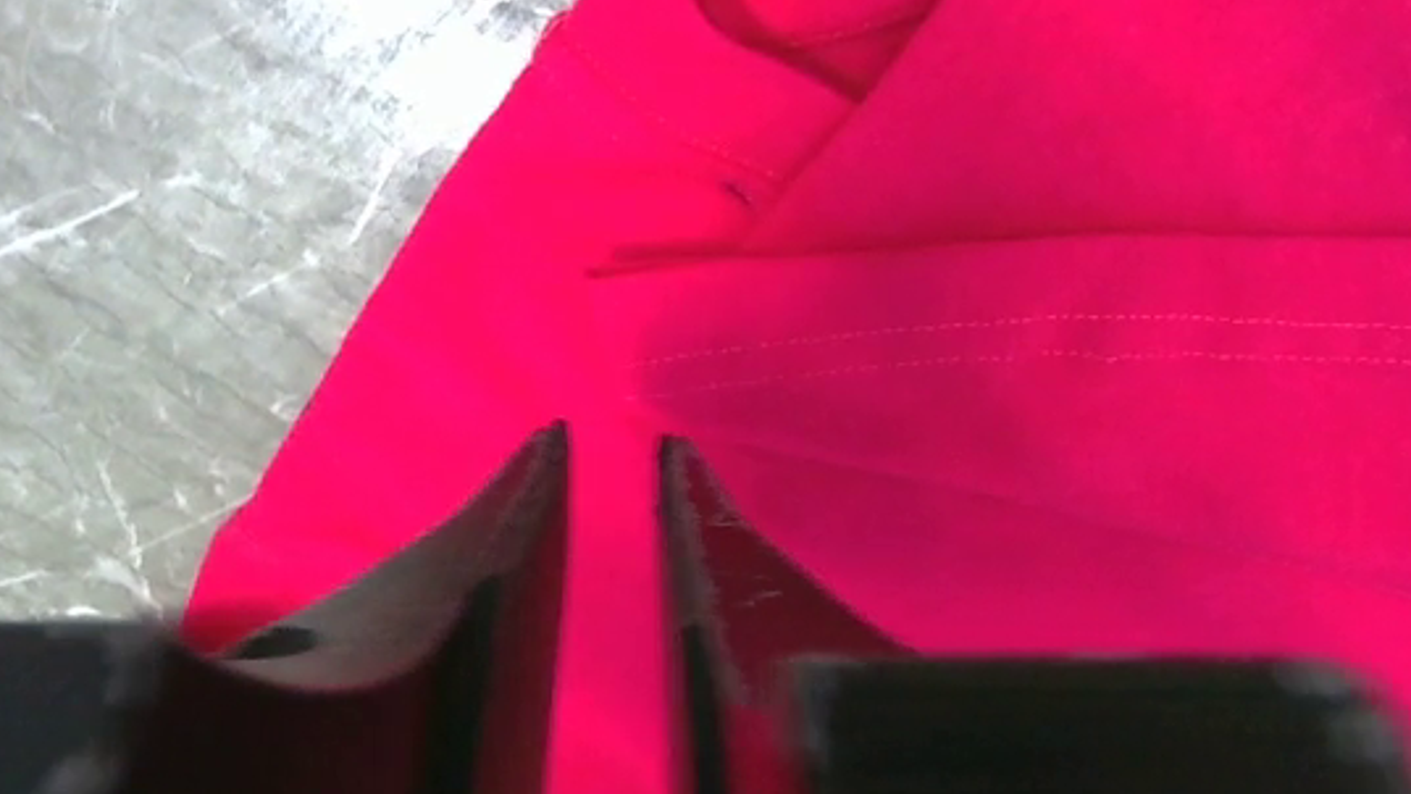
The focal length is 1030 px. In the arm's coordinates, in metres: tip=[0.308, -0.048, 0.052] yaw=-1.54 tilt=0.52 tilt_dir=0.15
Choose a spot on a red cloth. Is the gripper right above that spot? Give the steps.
Red cloth: pixel (1005, 166)
Where the gripper would land: (633, 370)
Offset right in the picture ≈ 0.059 m
Offset up in the picture ≈ 0.036 m
Picture right, in the arm's axes = (cos(yaw), sin(yaw)) = (cos(-1.54), sin(-1.54)) = (0.031, -1.000)
Picture up, in the arm's axes = (-sin(yaw), cos(yaw)) = (1.000, 0.031)
Move = offset right × picture right + offset up × picture up = 0.059 × (0.031, -1.000) + 0.036 × (1.000, 0.031) = (0.038, -0.058) m
Goal = tip + move = (0.308, -0.048) + (0.038, -0.058) = (0.346, -0.106) m
Length of the move = √(0.038² + (-0.058)²) = 0.069 m
Lined up (within 0.02 m)? 0.069 ≥ 0.02, so no
